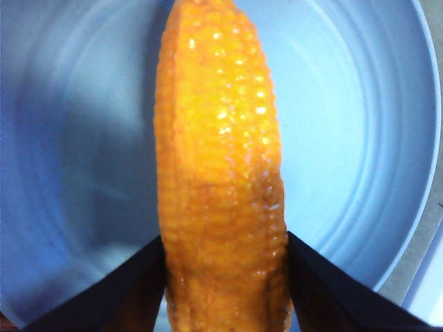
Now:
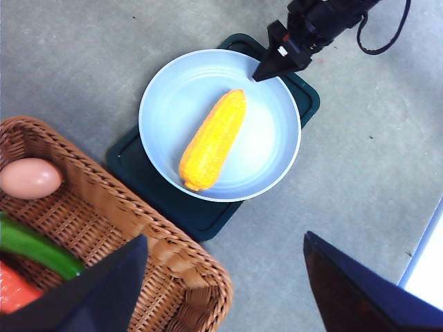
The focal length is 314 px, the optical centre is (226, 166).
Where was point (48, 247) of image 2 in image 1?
out of view
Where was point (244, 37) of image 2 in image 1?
out of view
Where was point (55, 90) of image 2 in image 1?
out of view
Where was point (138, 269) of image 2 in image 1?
on the gripper
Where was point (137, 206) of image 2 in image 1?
out of view
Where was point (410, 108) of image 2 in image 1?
out of view
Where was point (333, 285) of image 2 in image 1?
on the gripper
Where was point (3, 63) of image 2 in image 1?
out of view
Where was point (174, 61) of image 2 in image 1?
out of view
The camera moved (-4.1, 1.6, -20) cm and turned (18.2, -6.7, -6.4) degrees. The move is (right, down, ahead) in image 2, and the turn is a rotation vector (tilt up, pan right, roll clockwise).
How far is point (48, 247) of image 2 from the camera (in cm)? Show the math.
In image 1: out of view, so can't triangulate
Depth: about 31.5 cm
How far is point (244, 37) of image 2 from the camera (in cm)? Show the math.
In image 1: out of view, so can't triangulate
Depth: about 46.1 cm
